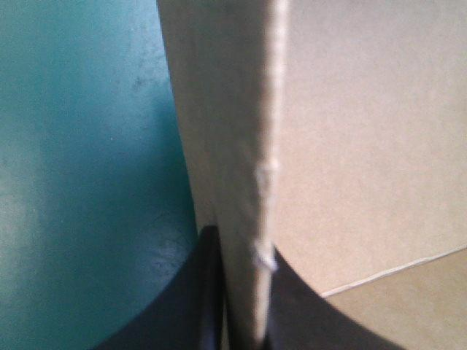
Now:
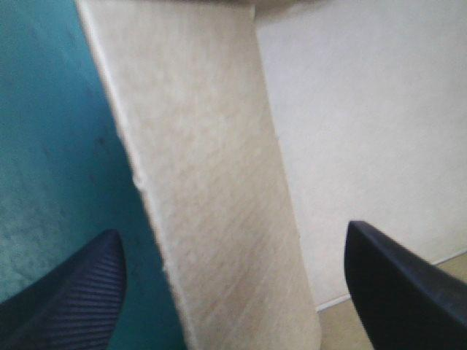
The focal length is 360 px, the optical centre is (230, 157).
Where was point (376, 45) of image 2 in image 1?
out of view
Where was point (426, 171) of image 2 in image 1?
out of view
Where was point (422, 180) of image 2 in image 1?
out of view
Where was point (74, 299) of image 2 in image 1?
on the gripper
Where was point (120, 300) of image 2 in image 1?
on the gripper
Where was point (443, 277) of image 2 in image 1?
on the gripper
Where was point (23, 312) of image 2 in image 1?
on the gripper
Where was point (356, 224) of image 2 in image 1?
on the gripper
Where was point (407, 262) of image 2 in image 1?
on the gripper
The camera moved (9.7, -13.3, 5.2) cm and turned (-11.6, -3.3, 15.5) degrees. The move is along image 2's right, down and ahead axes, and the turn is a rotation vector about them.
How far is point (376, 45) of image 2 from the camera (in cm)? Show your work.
Same point in image 1: out of view, so can't triangulate
Depth by eye: about 19.9 cm
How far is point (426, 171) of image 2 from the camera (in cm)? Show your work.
Same point in image 1: out of view, so can't triangulate
Depth by eye: about 22.1 cm
